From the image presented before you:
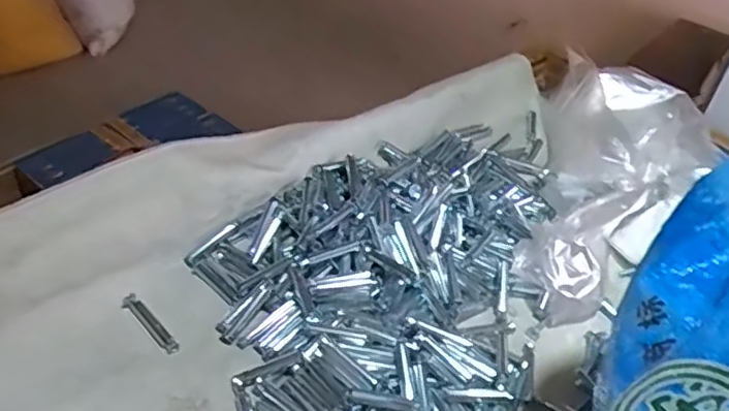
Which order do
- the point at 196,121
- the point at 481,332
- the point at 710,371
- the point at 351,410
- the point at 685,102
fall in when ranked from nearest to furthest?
the point at 710,371
the point at 351,410
the point at 481,332
the point at 685,102
the point at 196,121

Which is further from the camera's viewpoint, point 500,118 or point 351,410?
point 500,118

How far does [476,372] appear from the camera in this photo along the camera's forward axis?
493 millimetres

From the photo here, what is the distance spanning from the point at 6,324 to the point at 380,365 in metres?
0.279

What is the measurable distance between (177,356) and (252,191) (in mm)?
158

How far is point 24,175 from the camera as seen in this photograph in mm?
764

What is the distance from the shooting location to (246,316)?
50.8cm

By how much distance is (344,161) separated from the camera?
24.57 inches

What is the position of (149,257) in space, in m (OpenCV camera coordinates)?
(-0.178, 0.043, 0.526)

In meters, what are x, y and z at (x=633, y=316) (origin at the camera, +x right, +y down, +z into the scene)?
(0.125, 0.051, 0.295)

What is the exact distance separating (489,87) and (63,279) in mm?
513

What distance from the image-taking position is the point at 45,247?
18.15 inches

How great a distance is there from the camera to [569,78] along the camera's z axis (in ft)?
2.570

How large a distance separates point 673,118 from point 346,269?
0.413 meters

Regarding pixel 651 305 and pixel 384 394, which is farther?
pixel 384 394

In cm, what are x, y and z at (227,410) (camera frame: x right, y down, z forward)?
(-9.9, 14.8, 45.9)

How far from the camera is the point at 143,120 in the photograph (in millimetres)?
850

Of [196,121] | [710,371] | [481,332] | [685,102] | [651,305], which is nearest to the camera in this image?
[710,371]

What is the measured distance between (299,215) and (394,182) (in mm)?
104

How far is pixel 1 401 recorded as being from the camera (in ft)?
1.436

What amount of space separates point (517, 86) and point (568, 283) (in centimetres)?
32.6

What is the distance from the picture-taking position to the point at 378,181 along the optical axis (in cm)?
60.7

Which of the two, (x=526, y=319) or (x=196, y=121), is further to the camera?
(x=196, y=121)
